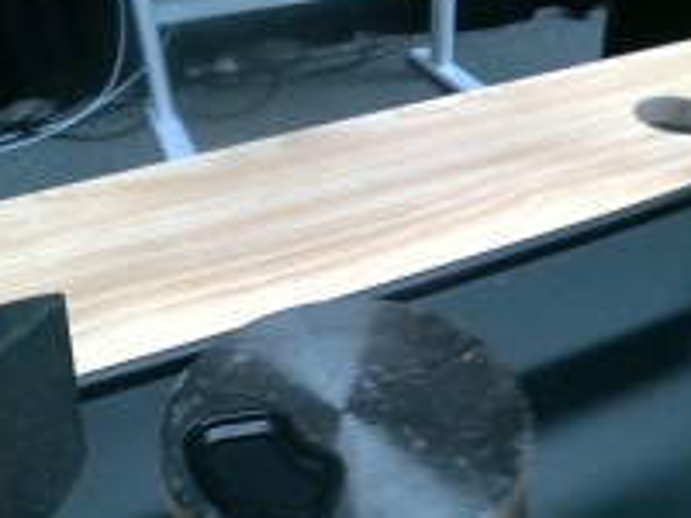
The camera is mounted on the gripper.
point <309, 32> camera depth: 221.4 cm
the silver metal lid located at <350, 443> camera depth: 9.3 cm
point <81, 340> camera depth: 25.5 cm
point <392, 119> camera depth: 38.5 cm
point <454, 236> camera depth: 30.1 cm
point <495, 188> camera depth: 32.9 cm
